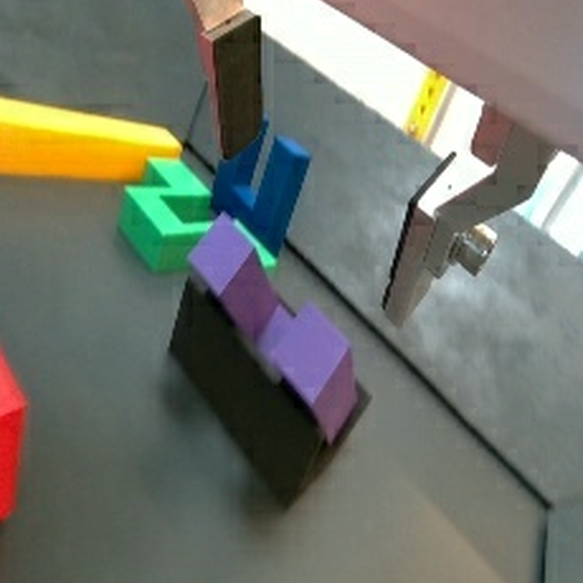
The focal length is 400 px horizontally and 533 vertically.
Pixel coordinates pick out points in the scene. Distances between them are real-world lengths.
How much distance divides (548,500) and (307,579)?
0.896 ft

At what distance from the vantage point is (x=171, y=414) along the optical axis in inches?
9.73

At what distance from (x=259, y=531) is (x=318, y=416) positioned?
0.059m

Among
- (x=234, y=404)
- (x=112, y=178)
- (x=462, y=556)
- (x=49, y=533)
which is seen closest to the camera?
(x=49, y=533)

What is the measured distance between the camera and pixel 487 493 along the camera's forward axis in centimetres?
34.1

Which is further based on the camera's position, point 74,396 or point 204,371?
point 204,371

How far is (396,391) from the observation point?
386 millimetres

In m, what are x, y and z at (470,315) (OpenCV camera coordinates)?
(0.194, 0.020, 0.433)

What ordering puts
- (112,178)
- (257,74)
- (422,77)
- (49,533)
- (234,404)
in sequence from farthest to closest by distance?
(422,77) > (112,178) > (234,404) > (49,533) > (257,74)

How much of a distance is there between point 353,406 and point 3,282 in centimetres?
24.3

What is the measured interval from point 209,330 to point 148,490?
0.081 m

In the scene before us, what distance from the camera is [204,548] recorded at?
20.0cm

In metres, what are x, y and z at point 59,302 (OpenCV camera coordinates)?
(-0.158, 0.006, 0.266)

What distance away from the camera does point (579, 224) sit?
0.480m

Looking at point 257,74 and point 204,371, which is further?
point 204,371

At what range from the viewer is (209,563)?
0.641 feet

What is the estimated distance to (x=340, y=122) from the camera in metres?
0.549

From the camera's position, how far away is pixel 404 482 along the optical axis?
0.990 feet

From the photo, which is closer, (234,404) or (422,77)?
(234,404)

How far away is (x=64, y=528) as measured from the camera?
0.177 meters

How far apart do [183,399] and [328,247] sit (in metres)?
0.272

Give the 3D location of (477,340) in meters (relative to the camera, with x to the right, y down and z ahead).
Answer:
(0.198, 0.039, 0.422)

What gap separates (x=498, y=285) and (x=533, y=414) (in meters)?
0.109
